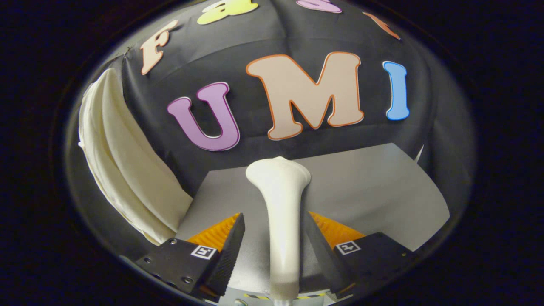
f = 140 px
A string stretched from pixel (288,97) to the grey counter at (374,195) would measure three hundred fifty-one millimetres.
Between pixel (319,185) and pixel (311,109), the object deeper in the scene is pixel (311,109).
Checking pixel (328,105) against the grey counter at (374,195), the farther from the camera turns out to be pixel (328,105).
